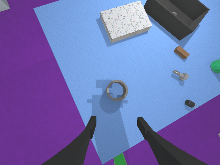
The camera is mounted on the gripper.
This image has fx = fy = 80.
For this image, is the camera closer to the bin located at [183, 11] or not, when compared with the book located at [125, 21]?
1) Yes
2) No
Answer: 2) No
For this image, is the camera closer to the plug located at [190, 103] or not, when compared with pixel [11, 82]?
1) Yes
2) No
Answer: 1) Yes
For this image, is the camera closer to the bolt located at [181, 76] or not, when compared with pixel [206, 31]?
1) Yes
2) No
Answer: 1) Yes
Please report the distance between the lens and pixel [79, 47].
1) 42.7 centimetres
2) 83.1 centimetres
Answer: 1) 42.7 centimetres
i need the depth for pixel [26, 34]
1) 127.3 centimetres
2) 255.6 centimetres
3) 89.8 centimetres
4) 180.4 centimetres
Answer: 1) 127.3 centimetres
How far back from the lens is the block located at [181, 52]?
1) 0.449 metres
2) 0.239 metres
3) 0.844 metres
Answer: 1) 0.449 metres
